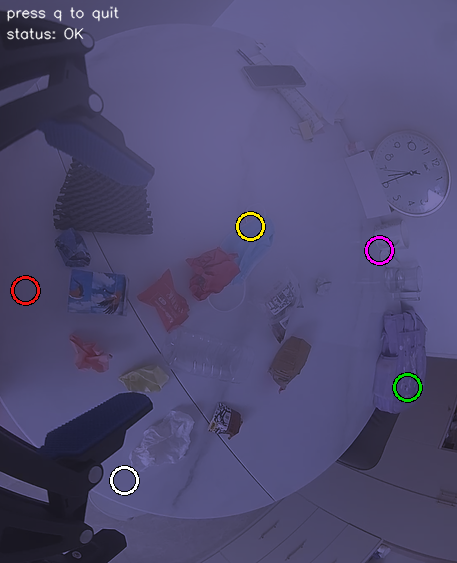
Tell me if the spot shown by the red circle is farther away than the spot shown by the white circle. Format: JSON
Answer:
{"estimate": false}
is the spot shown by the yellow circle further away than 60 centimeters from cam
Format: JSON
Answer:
{"estimate": false}
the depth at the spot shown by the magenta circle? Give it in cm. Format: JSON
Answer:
{"estimate_cm": 70.7}
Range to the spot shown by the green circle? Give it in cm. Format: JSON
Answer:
{"estimate_cm": 63.3}
